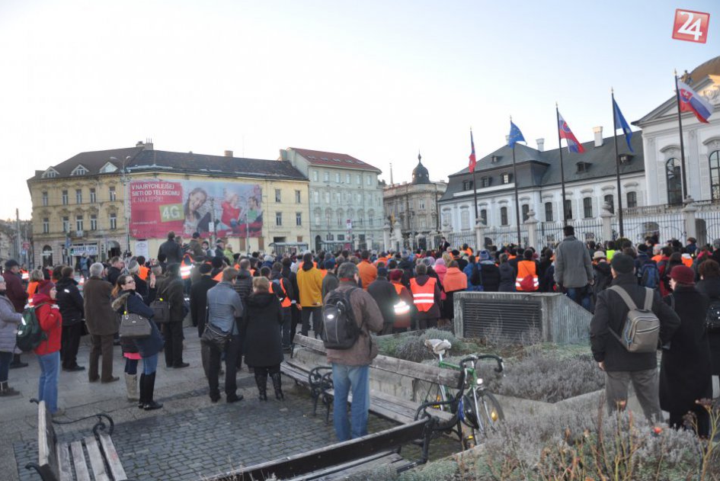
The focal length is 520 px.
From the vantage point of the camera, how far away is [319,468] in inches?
150

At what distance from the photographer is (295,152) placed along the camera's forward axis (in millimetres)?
75766

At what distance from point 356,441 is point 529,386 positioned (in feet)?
9.02

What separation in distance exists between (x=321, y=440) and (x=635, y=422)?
136 inches

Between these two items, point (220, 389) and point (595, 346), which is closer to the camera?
point (595, 346)

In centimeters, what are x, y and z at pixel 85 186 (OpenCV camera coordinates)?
(-3349, -660, 6409)

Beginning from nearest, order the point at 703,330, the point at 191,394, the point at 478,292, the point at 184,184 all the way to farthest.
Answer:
the point at 703,330
the point at 191,394
the point at 478,292
the point at 184,184

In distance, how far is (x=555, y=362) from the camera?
6778 mm

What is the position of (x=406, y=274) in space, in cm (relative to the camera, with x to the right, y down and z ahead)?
(107, 79, 1213)

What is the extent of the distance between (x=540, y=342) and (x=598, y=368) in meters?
1.96

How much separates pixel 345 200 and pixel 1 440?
7236cm

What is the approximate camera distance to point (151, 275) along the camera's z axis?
10268 mm

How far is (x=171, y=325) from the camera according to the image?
32.7 ft

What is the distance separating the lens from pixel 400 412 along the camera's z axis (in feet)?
19.1

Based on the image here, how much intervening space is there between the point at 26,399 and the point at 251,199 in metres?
52.5

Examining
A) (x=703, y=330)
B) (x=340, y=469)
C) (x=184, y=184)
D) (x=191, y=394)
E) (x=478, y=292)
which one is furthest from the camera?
(x=184, y=184)

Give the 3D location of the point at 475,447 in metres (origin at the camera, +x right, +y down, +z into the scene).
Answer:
(0.91, 1.62, 4.11)

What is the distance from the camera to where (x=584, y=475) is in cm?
320

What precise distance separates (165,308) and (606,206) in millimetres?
23643

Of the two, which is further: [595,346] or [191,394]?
[191,394]

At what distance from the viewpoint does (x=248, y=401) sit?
777 centimetres

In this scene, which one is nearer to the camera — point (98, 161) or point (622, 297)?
point (622, 297)

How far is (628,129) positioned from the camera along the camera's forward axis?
29.2m
